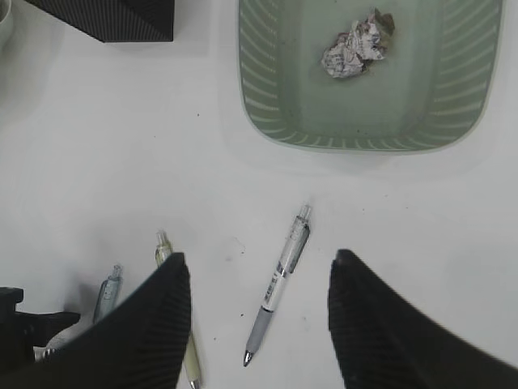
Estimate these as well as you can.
The gap from the gripper tips to the pen holder @ (114, 16) is around 25.0 centimetres.
The TCP, moving up or down in the tool frame to center on the crumpled paper @ (356, 50), needs to go 3.6 centimetres up.
The image puts the basket @ (364, 138) at a depth of 32.3 centimetres.
In its own frame, the gripper should go toward the grey pen @ (279, 279) by 2.2 centimetres to the right and 14.5 centimetres down.
The side offset from the fingertips to the basket @ (364, 138) works out to 9.1 centimetres to the right.
The remaining forward travel before the fingers are even with the grey pen @ (279, 279) is 17.2 centimetres.
Ignoring sideways offset, the crumpled paper @ (356, 50) is ahead of the fingertips along the gripper's pointing direction by 22.0 centimetres.
